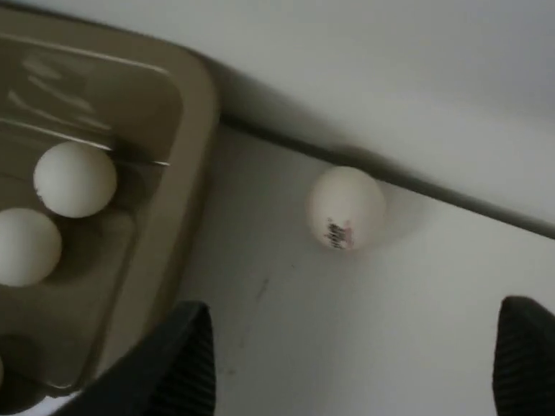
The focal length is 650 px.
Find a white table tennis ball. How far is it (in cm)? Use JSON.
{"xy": [19, 243], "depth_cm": 32.9}
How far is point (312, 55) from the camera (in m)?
0.230
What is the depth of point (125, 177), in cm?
36.1
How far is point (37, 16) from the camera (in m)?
0.289
